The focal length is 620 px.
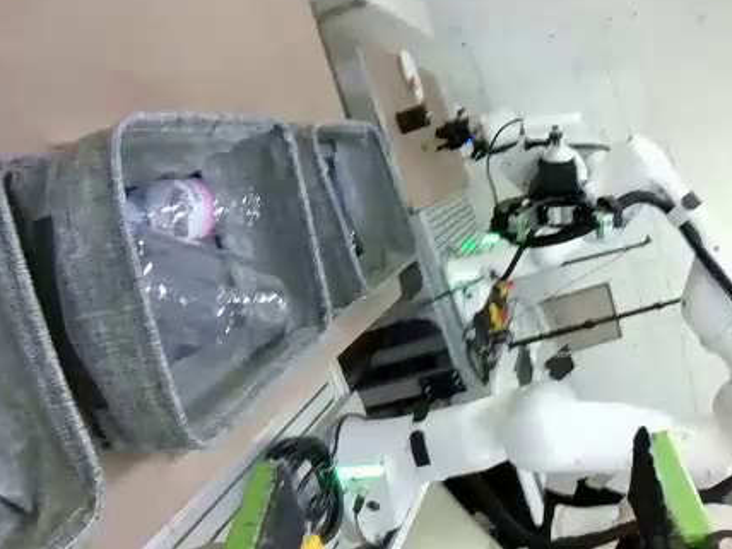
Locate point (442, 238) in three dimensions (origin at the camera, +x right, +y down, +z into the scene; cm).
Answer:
(26.1, -12.5, 213.3)

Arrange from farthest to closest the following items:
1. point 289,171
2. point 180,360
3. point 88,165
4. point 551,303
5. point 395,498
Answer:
point 551,303, point 395,498, point 289,171, point 180,360, point 88,165

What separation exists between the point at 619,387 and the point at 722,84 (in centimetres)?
181.8

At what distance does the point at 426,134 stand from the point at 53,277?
2116mm

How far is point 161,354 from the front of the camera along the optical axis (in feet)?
1.176

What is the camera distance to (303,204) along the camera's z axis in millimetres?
608

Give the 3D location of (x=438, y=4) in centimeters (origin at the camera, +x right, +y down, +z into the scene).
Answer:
(38.9, -156.3, 333.9)

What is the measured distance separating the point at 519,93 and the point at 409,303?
1.812 metres

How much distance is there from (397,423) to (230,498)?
324 millimetres

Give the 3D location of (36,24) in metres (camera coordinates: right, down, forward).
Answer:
(-0.277, -0.206, 0.437)

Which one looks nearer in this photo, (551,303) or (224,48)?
(224,48)

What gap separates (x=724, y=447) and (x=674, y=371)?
2.766 meters

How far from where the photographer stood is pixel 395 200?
98.0 centimetres

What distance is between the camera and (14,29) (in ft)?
1.353

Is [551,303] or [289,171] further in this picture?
[551,303]

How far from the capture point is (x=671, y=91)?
3.002 m

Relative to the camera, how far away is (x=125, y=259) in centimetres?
34.6

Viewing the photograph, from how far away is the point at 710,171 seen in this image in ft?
9.859

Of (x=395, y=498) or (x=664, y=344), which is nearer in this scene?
(x=395, y=498)

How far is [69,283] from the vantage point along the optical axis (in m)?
0.357

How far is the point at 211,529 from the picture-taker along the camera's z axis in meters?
0.668

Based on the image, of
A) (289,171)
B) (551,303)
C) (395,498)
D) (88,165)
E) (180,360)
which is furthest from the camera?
(551,303)

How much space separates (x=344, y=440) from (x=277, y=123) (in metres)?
0.564
